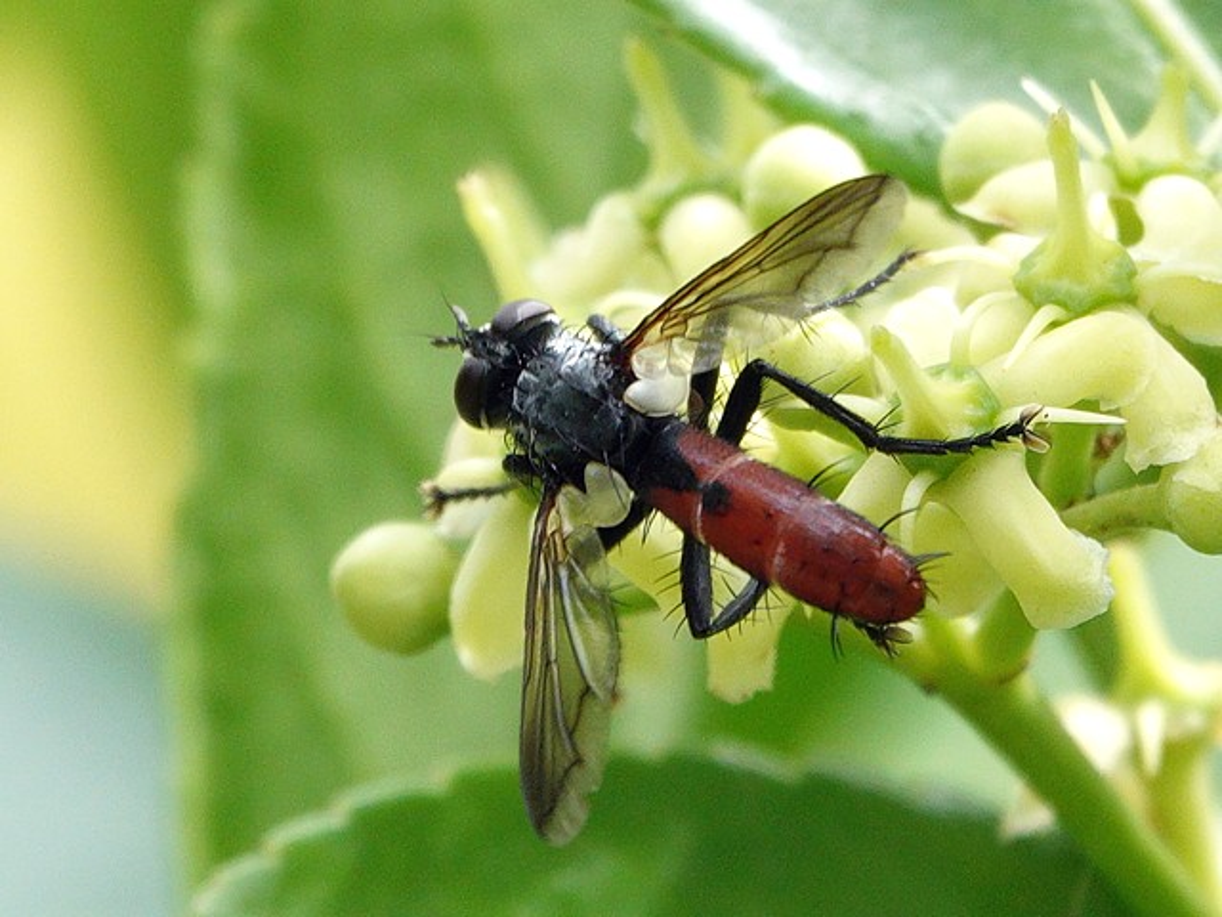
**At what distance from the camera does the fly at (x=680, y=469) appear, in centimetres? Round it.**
Estimated at 6 cm.

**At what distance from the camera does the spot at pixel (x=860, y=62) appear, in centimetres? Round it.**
Estimated at 6 cm.

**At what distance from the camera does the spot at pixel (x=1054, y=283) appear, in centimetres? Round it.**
Estimated at 6 cm.

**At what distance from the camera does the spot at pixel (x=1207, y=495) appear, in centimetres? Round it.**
Estimated at 5 cm.

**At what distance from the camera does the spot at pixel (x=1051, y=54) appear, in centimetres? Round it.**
Estimated at 6 cm.

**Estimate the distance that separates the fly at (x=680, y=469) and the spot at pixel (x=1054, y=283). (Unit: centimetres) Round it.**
1 cm

